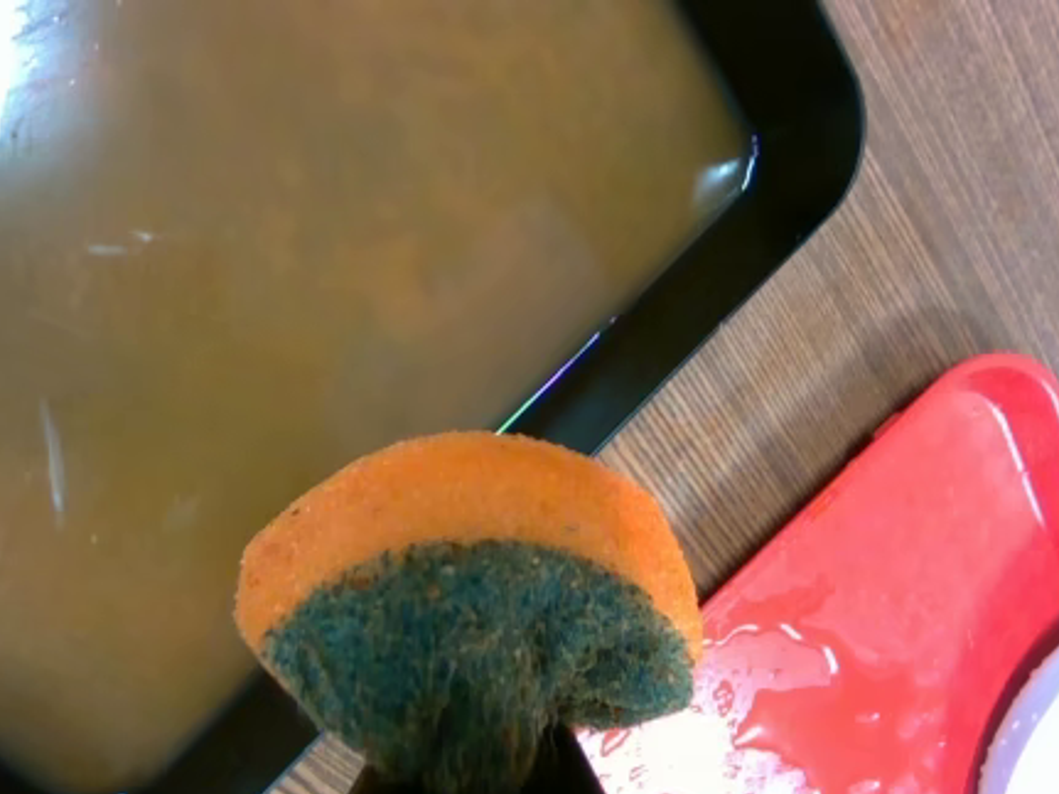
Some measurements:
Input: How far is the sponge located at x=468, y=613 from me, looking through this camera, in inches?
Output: 2.8 in
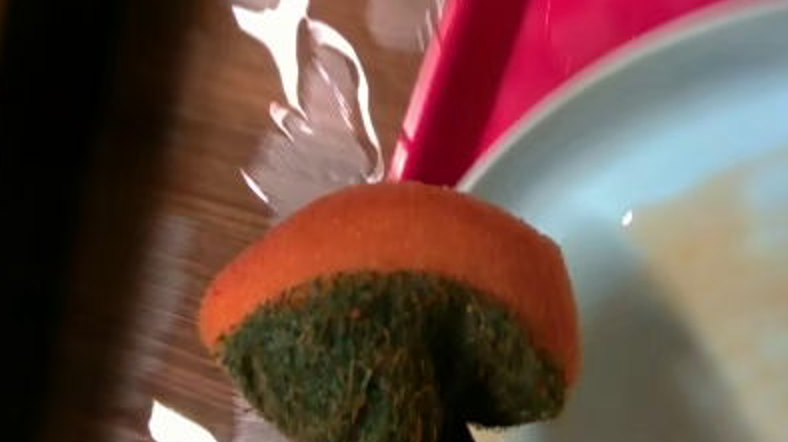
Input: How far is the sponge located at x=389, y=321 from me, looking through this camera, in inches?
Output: 2.8 in
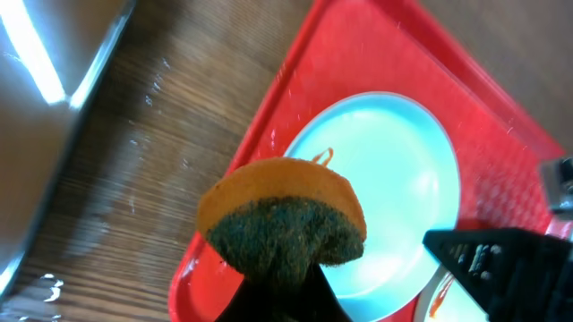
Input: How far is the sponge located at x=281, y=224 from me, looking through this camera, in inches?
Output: 2.9 in
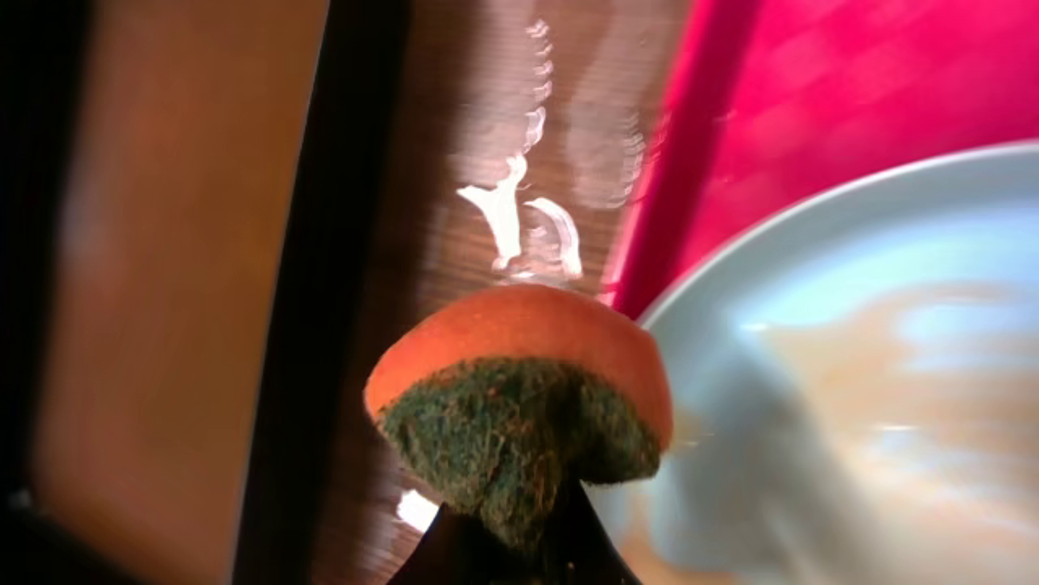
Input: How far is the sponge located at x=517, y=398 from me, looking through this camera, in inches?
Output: 2.7 in
